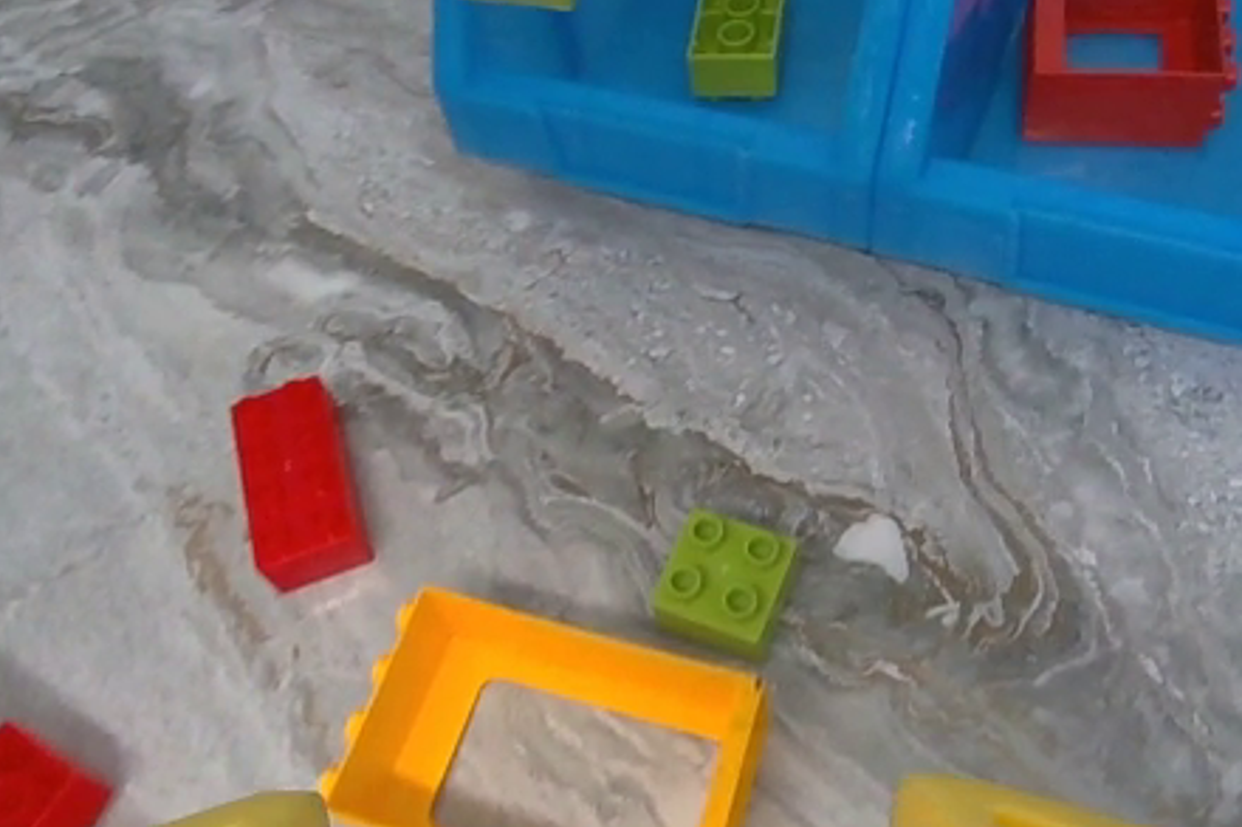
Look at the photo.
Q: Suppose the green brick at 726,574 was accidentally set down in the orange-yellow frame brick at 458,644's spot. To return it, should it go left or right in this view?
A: right
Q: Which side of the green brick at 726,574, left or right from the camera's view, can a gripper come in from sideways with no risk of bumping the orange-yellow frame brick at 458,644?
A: right
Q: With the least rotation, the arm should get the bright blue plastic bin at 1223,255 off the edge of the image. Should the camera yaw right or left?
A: left
